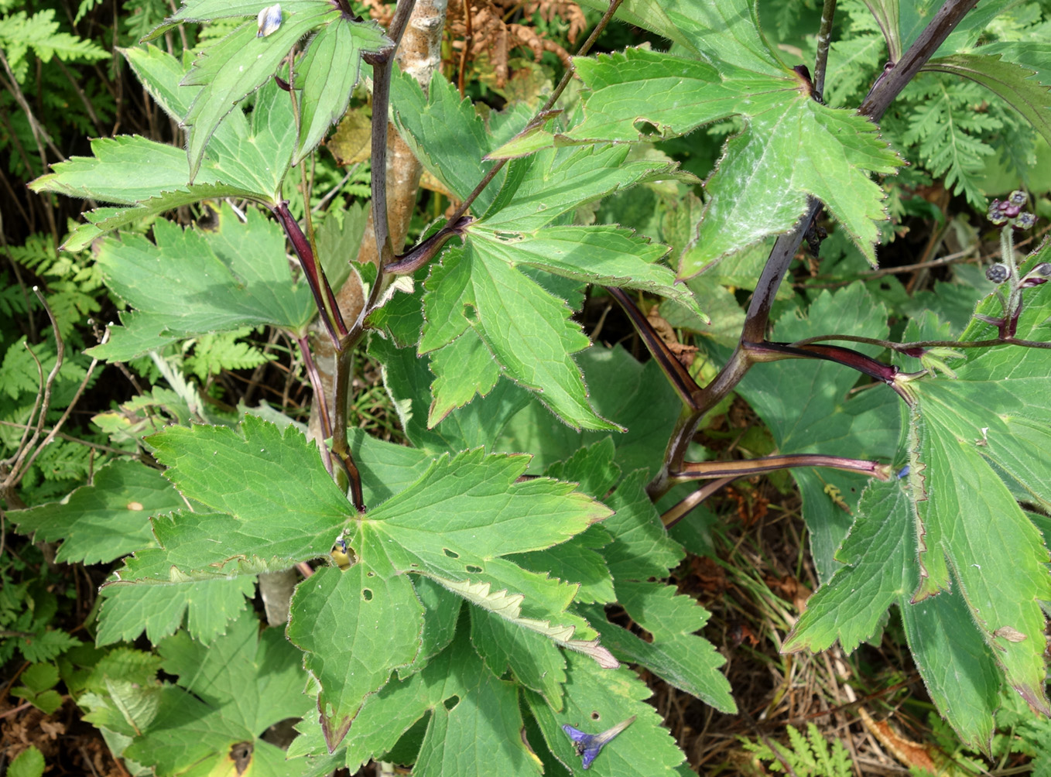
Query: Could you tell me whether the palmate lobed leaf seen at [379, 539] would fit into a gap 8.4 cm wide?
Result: no
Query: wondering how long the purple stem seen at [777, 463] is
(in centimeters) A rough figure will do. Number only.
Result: 8
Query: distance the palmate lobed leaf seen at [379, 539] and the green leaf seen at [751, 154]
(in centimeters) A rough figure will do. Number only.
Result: 17
